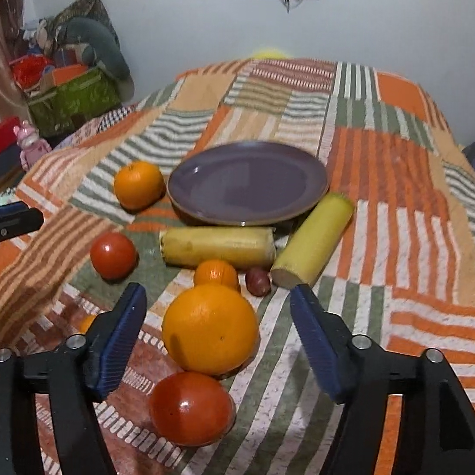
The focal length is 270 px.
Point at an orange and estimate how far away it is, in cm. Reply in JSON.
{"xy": [139, 184], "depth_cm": 32.1}
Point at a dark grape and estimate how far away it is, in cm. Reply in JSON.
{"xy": [258, 281], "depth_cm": 21.7}
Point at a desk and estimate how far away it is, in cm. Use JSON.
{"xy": [420, 240], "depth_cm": 21.6}
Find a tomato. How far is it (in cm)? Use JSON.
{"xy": [191, 408], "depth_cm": 12.1}
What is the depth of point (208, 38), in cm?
115.6
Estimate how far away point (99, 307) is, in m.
0.226
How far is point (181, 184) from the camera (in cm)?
32.8
